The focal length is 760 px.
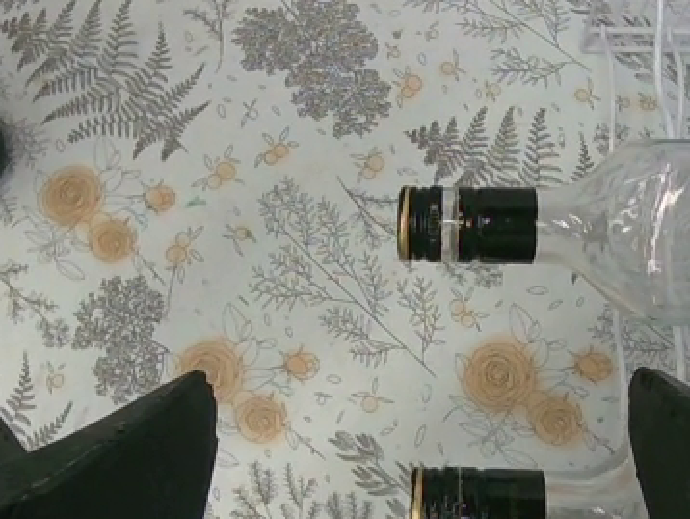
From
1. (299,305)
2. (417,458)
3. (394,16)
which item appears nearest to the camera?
(417,458)

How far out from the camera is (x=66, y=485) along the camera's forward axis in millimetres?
92

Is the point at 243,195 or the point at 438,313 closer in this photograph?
the point at 438,313

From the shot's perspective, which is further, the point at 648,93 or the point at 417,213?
the point at 648,93

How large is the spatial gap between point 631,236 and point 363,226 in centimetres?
23.4

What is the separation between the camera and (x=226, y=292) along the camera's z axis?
47.1 centimetres

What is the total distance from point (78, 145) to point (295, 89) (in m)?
0.144

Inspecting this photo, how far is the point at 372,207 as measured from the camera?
0.474 meters

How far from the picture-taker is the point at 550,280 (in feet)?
1.469

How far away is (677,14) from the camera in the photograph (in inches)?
19.04

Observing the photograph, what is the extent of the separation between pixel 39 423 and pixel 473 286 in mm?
271

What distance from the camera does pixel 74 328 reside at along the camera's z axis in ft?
1.563

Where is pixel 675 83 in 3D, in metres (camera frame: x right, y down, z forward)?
(0.213, -0.114, 0.471)

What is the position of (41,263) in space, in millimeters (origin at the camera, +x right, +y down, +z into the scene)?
(-187, 3, 490)

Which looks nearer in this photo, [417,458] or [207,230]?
[417,458]

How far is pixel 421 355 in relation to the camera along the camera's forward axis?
17.55 inches

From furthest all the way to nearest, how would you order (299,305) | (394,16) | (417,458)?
1. (394,16)
2. (299,305)
3. (417,458)

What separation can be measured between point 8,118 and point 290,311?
0.752 ft

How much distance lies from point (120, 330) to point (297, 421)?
12.3 centimetres

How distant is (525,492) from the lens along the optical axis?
248 mm

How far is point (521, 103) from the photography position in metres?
0.480

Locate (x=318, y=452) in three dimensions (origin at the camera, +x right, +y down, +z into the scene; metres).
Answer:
(-0.014, 0.112, 0.438)

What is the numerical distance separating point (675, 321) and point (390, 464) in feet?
0.719
